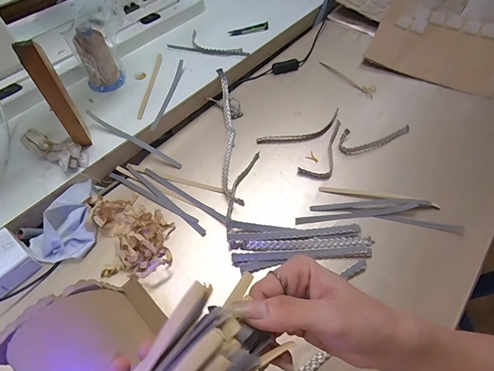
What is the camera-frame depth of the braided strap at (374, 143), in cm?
56.7
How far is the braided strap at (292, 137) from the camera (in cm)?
57.9
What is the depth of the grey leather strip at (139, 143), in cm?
54.1
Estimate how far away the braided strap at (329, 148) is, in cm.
55.3
